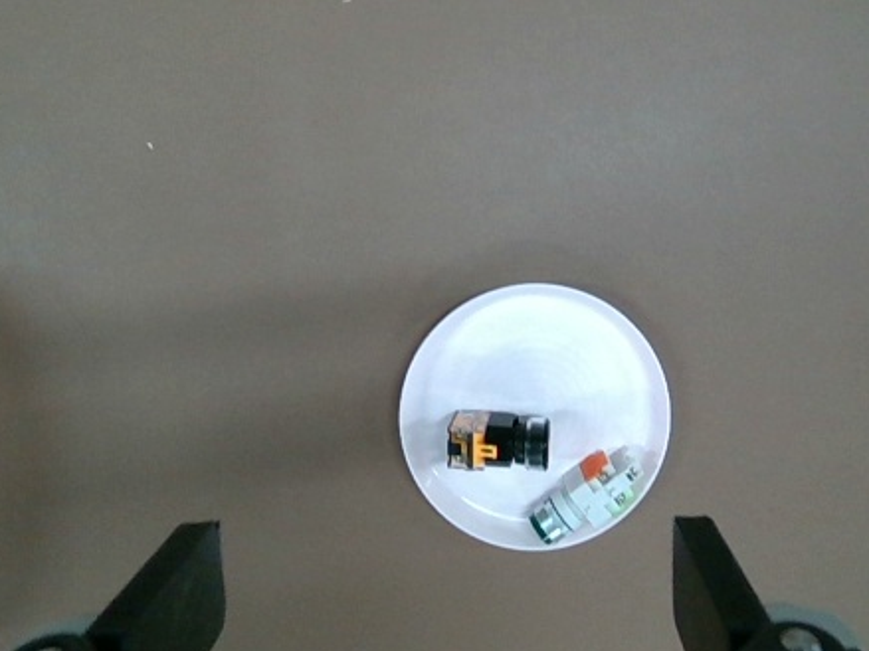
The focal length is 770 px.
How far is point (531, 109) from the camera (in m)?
0.526
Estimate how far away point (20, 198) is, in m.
0.523
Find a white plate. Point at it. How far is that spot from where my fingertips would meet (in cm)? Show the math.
Where the fingertips would meet: pixel (446, 533), depth ≈ 16.4 cm
White plate: pixel (547, 351), depth ≈ 53.2 cm
Forward = object depth − fingertip depth = 53.2 − 16.4 = 36.8 cm
Right of the fingertips ≈ 4.5 cm
Down from the fingertips ≈ 0.7 cm
Distance = √(forward² + right² + down²) = √(36.8² + 4.5² + 0.7²) = 37.1 cm
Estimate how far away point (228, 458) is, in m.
0.536
